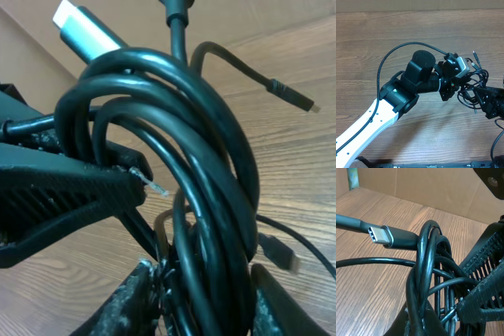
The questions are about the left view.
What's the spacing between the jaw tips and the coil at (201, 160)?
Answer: About 4.3 centimeters
